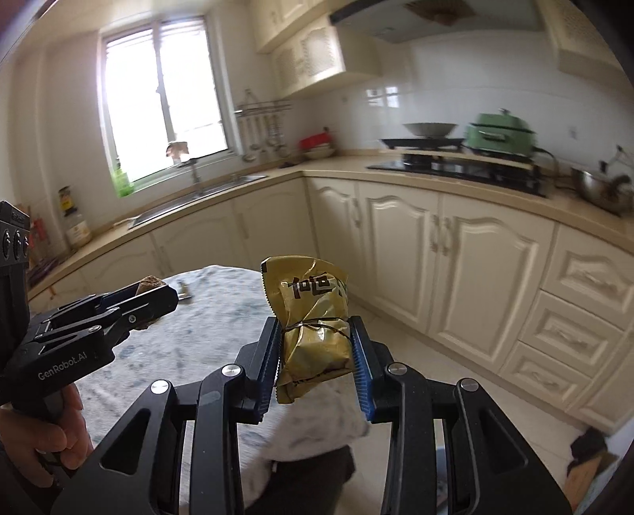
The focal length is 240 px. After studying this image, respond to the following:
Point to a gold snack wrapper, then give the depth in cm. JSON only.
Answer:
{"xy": [312, 329], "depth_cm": 10.1}

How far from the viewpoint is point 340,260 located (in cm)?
137.4

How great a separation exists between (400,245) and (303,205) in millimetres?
626

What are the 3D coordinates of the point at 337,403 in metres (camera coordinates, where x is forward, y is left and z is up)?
(0.305, -0.038, -0.203)

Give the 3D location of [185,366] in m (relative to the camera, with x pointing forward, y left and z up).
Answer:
(0.312, 0.191, -0.161)

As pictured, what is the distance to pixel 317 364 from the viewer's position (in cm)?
9.2

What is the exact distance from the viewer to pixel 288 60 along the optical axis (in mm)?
1296

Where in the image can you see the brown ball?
(150, 283)

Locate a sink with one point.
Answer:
(197, 197)

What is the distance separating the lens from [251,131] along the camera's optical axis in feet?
5.178

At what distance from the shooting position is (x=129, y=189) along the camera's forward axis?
3.992 feet

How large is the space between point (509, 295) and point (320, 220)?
3.371ft

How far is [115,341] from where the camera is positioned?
100 millimetres

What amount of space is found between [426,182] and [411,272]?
39.3 cm

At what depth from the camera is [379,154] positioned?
1.494 metres

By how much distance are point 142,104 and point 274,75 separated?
1015 millimetres

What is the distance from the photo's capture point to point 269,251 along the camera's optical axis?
1329 mm

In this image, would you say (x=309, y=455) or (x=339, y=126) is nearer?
(x=309, y=455)

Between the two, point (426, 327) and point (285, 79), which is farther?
point (285, 79)
